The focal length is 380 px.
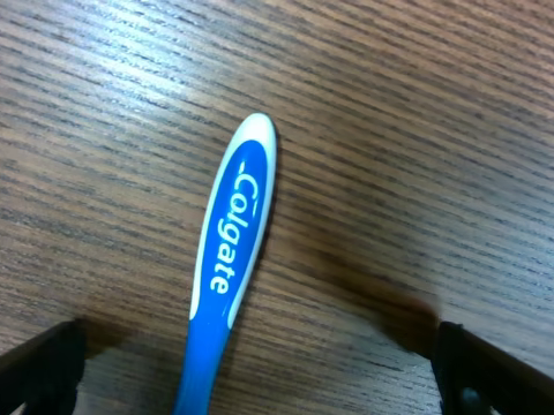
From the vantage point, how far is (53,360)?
0.262 ft

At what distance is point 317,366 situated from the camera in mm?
101

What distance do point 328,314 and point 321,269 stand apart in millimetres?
13

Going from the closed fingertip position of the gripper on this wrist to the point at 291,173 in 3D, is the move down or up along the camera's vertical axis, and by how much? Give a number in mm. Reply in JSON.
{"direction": "up", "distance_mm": 42}

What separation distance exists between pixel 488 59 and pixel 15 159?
110mm

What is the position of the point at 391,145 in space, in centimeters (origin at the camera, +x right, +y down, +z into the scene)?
(2.6, -1.4, 8.8)

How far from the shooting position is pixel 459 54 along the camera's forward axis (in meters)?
0.084

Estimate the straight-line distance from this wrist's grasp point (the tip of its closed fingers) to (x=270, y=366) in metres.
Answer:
0.011

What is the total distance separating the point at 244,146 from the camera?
3.18 inches

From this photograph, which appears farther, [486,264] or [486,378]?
[486,264]

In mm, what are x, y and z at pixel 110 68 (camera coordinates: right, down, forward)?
(-37, -31, 81)

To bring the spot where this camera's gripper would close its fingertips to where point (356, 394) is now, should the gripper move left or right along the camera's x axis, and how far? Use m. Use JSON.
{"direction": "right", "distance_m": 0.027}

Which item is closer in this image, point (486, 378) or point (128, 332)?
point (486, 378)

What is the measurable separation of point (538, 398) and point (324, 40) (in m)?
0.077

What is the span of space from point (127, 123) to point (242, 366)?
0.069m

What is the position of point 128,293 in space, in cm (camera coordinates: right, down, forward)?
(-3.8, 2.2, 9.4)

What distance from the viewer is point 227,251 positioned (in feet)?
0.267

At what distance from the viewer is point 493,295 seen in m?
0.098

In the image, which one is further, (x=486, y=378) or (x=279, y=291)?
(x=279, y=291)

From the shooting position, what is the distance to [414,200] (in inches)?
3.60

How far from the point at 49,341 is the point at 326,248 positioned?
0.066 metres

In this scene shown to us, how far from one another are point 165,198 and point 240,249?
23 millimetres

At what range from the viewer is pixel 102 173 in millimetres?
87

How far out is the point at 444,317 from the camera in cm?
9.9

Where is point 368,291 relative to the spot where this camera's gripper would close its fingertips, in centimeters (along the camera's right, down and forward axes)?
(2.9, -1.3, 0.1)
